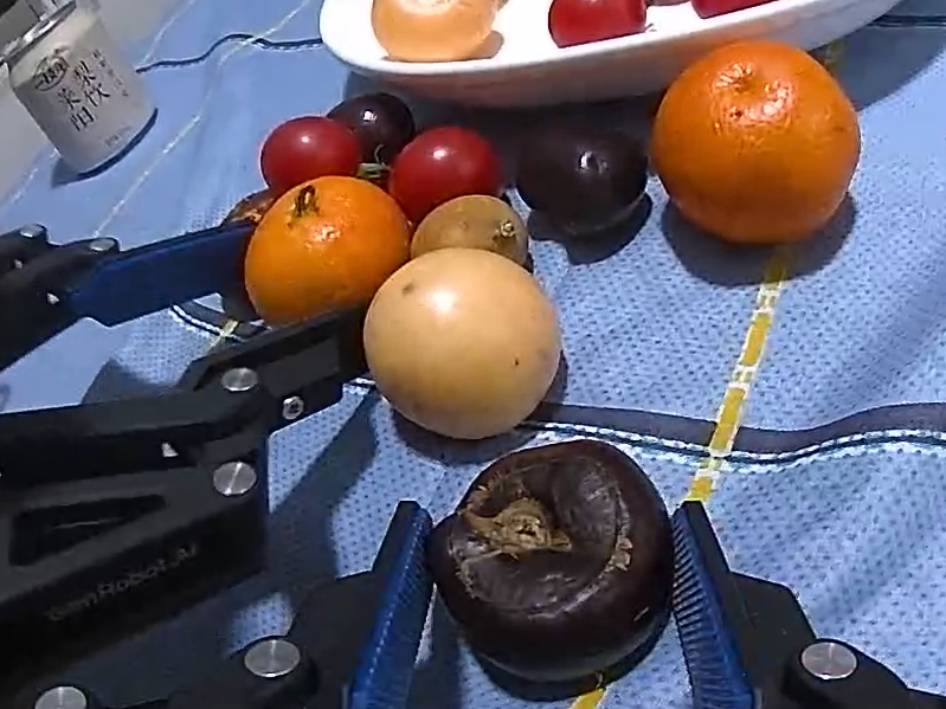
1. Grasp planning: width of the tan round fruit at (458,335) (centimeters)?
4.0 centimeters
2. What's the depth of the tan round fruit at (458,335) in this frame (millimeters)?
139 millimeters
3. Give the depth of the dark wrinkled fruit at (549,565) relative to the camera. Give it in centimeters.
10.9 centimeters
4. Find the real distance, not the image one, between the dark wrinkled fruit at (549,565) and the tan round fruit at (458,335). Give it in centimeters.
5.0 centimeters
